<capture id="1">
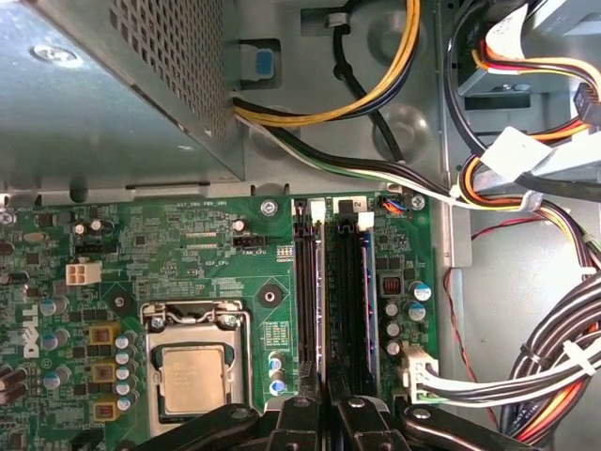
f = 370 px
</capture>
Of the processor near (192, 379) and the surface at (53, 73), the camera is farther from the processor near (192, 379).
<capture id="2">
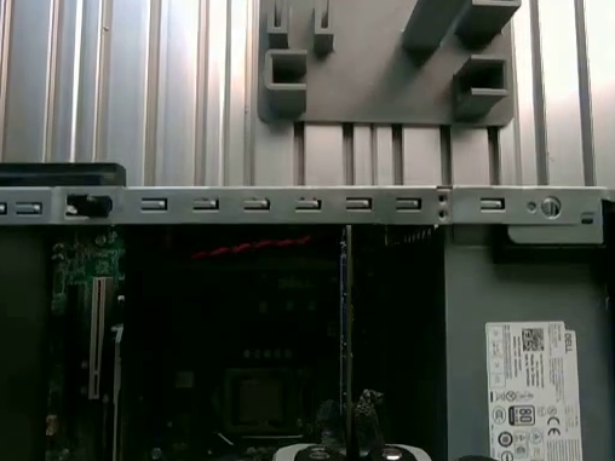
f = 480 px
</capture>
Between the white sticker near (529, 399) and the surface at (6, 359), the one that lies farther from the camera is the surface at (6, 359).
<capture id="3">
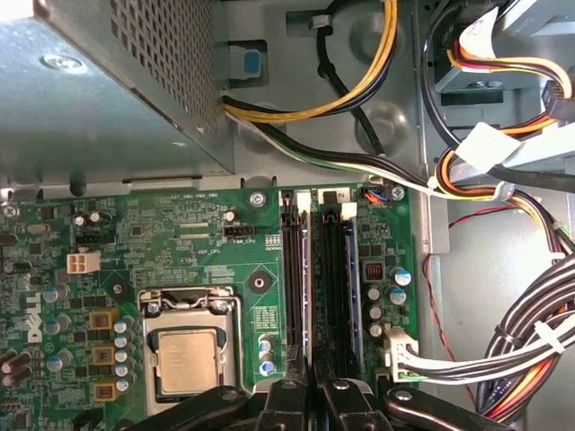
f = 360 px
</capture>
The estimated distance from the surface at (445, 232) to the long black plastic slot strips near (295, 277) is 3 inches.
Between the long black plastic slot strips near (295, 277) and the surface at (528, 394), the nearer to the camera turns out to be the surface at (528, 394).
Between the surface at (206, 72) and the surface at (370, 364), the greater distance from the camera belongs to the surface at (370, 364).
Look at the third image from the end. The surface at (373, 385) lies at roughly 6 inches from the camera.
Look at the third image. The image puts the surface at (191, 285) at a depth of 7 inches.
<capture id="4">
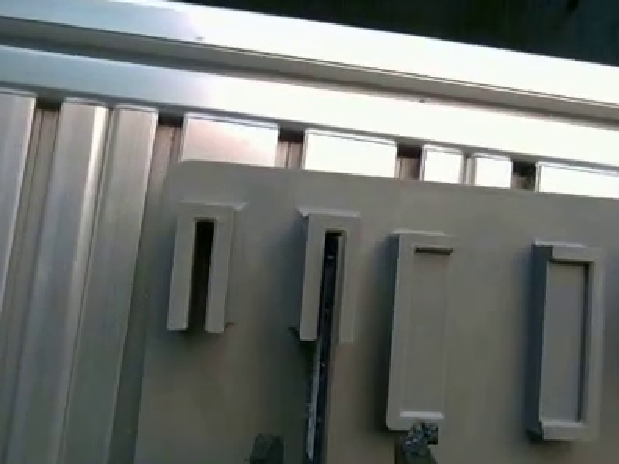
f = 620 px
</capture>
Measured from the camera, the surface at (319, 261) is 7 inches away.
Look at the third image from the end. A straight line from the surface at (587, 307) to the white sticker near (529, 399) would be 2 inches long.
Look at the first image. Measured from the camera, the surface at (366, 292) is 7 inches away.
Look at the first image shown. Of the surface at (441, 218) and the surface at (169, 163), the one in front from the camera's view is the surface at (169, 163).
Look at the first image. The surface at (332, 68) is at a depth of 8 inches.
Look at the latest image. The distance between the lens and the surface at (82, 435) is 8 inches.
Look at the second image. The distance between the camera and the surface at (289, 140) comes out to 15 inches.
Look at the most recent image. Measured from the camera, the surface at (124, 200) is 8 inches away.
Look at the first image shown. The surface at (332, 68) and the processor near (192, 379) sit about 7 inches from each other.
